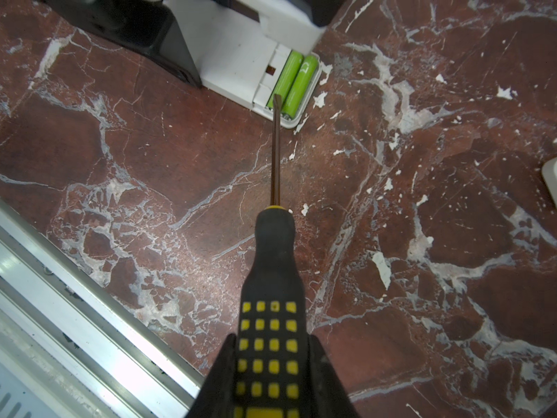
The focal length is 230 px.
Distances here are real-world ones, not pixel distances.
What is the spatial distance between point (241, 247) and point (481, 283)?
189 mm

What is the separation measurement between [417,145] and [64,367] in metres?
0.328

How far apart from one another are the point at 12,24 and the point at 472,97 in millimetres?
379

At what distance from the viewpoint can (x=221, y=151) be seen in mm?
188

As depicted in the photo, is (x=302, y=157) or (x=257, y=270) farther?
(x=302, y=157)

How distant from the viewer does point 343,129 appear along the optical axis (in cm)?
18.9

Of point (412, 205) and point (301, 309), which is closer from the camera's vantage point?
point (301, 309)

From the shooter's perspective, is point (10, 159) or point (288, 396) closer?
point (288, 396)

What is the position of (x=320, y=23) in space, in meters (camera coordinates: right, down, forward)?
(0.016, -0.067, 0.092)

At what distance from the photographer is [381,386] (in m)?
0.186

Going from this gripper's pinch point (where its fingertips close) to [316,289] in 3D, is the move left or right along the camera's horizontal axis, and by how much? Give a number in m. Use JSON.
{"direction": "right", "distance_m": 0.035}

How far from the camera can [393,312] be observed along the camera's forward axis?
0.188 metres

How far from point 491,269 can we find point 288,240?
19.3 centimetres

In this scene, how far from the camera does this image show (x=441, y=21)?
192 millimetres

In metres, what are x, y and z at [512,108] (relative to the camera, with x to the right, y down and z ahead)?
(0.181, -0.073, 0.191)

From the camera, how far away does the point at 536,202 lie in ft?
0.624

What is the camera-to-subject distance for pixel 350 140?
18.9cm

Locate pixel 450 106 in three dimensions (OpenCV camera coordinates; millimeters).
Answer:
(134, -75, 191)

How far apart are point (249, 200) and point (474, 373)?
21.5 cm

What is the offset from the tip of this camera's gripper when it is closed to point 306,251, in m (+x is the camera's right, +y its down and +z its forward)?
(0.027, -0.020, 0.094)

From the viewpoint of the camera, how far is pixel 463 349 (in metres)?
0.188

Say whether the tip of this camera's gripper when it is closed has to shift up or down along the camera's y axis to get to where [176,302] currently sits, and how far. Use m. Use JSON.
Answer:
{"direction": "down", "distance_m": 0.020}

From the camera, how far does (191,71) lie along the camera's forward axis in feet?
0.514

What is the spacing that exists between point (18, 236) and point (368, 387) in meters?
0.305

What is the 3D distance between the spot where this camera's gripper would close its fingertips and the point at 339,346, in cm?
11.8
